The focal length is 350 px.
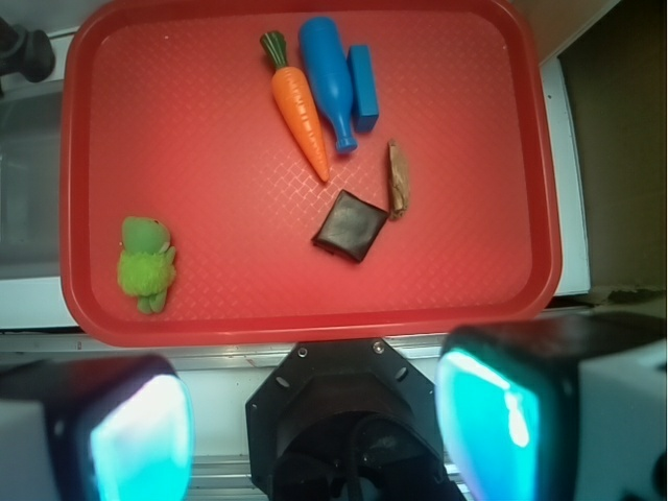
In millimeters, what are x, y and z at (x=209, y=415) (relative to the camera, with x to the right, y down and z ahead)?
(-89, 132, 278)

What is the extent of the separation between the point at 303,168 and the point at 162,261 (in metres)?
0.14

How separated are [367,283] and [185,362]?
0.538 ft

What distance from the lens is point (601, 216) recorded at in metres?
0.28

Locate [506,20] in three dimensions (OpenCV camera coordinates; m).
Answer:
(0.172, -0.214, 0.291)

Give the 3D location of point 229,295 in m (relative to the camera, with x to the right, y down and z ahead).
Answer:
(-0.072, 0.033, 0.282)

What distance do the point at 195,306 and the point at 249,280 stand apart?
50mm

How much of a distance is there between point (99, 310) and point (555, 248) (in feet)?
1.24

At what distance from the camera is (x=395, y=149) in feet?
0.89

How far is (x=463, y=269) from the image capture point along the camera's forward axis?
0.29m

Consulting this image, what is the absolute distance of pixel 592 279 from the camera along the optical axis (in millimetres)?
291

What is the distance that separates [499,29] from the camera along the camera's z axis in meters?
0.30

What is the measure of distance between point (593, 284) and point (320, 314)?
244 millimetres

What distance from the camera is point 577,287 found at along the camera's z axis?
292 millimetres

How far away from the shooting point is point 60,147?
290 mm

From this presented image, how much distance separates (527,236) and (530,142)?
8.1 cm

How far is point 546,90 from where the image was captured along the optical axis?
0.30 m

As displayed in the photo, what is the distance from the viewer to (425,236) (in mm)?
287
